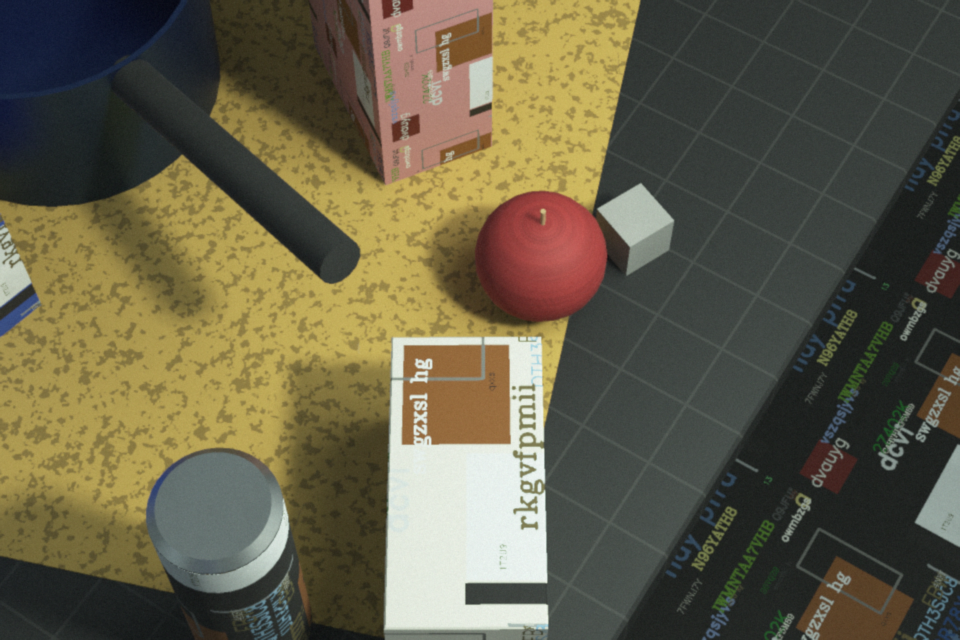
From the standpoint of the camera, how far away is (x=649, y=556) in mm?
782

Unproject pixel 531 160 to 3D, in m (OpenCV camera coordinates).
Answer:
(0.027, -0.084, 0.893)

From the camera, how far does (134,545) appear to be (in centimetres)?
78.5

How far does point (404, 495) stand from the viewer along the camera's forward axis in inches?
27.99

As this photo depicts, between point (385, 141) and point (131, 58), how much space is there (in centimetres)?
13.2

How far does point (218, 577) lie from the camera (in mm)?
643

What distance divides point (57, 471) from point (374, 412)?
153mm

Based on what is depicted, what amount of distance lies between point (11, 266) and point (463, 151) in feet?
0.78

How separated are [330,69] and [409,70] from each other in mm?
111

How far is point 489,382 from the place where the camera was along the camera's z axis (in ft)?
2.42

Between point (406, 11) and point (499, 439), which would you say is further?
point (406, 11)

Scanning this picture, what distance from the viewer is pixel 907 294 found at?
1.95 metres

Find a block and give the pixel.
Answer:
[634, 229]

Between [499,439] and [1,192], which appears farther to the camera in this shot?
[1,192]

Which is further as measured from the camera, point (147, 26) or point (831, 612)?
point (831, 612)

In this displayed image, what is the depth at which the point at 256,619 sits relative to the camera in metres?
0.69

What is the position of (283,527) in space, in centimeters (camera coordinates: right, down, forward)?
(-7.6, 8.1, 65.7)

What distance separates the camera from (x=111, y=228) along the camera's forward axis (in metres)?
0.87
